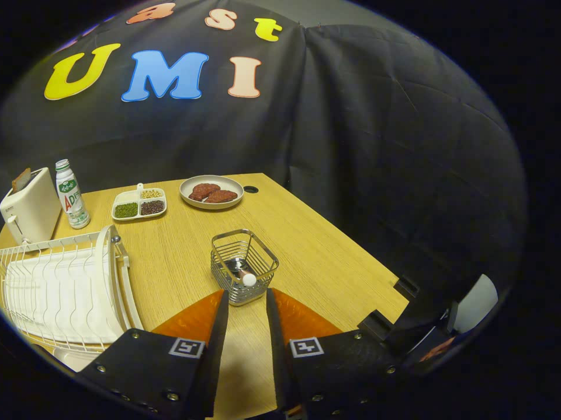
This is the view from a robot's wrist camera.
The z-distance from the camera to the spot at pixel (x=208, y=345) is 6 cm.
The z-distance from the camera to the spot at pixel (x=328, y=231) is 47 cm.
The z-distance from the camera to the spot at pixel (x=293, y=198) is 61 cm.
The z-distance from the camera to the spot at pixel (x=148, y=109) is 50 cm.
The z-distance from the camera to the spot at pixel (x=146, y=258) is 28 cm.
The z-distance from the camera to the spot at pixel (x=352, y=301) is 29 cm.
